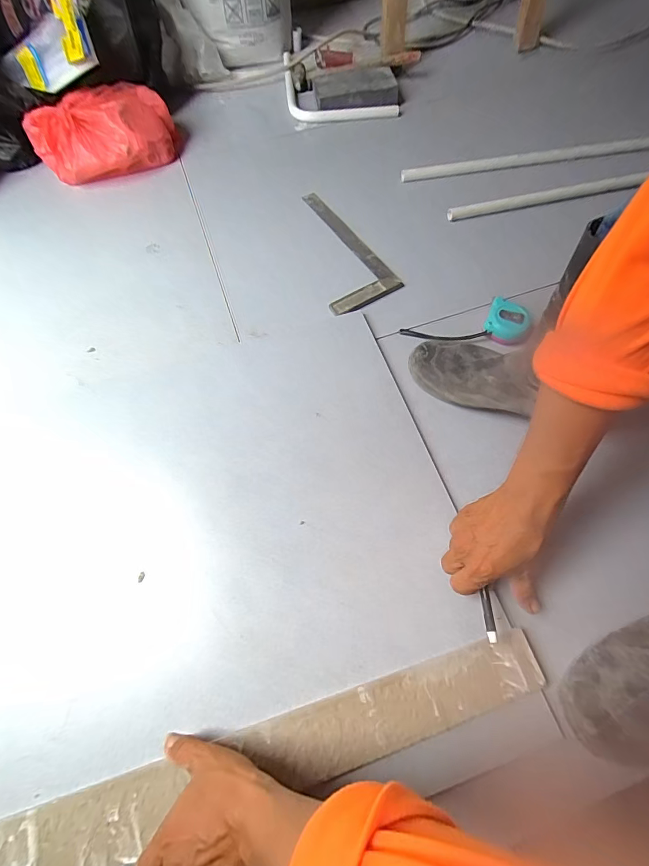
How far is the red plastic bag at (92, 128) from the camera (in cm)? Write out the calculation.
Edge pixels: (33, 148), (172, 116)
Actual span ≈ 30.2 cm
Span in pixels = √((172 − 33)² + (148 − 116)²) = 143 px
Focal length ≈ 380 px
Depth = focal length × actual span / span in pixels = 380 × 30.2 / 143 = 80.3 cm
